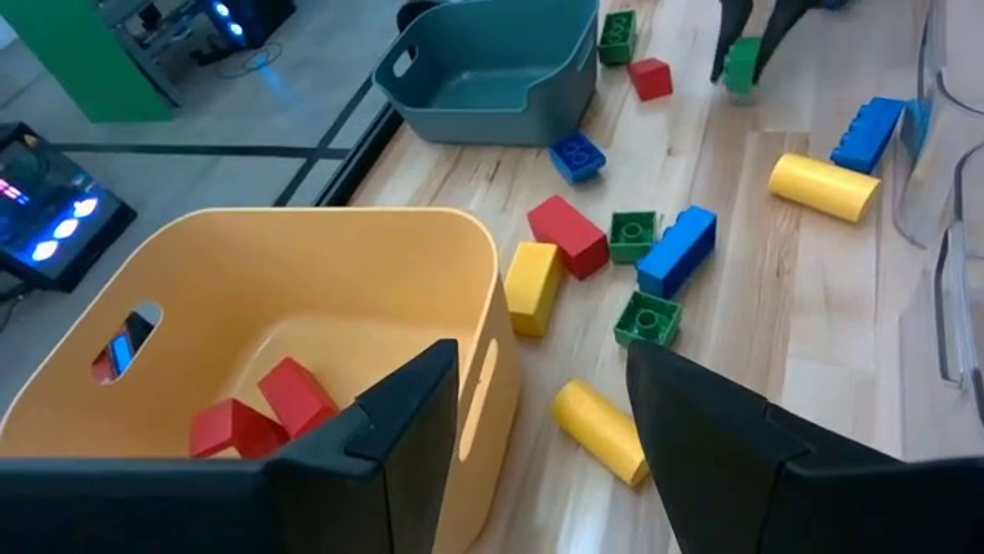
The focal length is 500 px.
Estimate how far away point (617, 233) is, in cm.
37.5
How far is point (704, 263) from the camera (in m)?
0.354
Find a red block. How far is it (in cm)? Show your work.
Position in the image: (561, 228)
Edges: (540, 206), (601, 267)
Apparent span = √((601 − 540)² + (267 − 206)²) = 86 px
Actual span ≈ 6.7 cm
Depth = focal length × actual span ÷ apparent span = 500 × 6.7 ÷ 86 = 39.0 cm
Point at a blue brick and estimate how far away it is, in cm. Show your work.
Position in the image: (668, 266)
Edges: (645, 291), (712, 212)
Apparent span = √((712 − 645)² + (291 − 212)²) = 104 px
Actual span ≈ 7.0 cm
Depth = focal length × actual span ÷ apparent span = 500 × 7.0 ÷ 104 = 33.7 cm
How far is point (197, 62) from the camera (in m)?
3.634
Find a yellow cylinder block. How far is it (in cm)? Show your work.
Position in the image: (589, 417)
Edges: (587, 450), (621, 412)
Apparent span = √((621 − 587)² + (450 − 412)²) = 51 px
Actual span ≈ 2.9 cm
Depth = focal length × actual span ÷ apparent span = 500 × 2.9 ÷ 51 = 28.4 cm
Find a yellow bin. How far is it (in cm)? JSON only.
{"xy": [332, 287], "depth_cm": 37.6}
